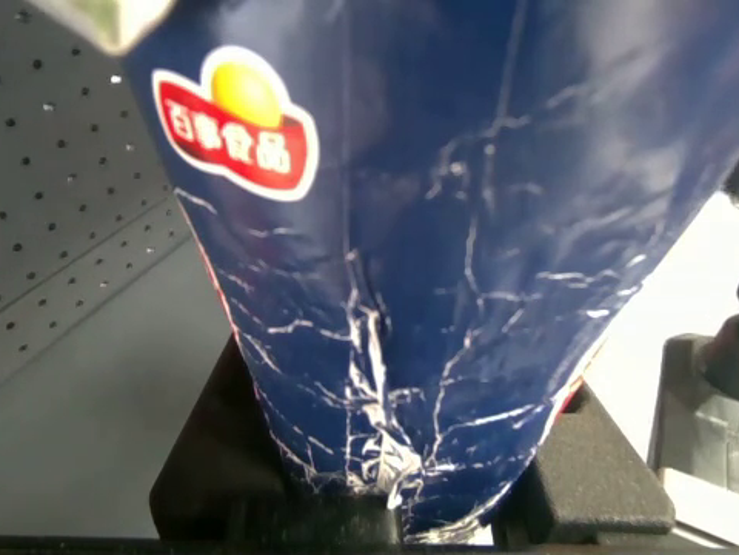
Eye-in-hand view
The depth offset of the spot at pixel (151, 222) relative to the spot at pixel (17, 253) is 4 inches.
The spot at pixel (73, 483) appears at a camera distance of 11 inches.
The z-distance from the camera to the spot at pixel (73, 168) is 12 inches.
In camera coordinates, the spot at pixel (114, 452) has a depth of 12 inches.
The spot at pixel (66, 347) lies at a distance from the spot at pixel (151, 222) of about 4 inches.
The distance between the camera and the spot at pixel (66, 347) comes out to 14 inches.
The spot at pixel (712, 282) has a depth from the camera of 27 inches.
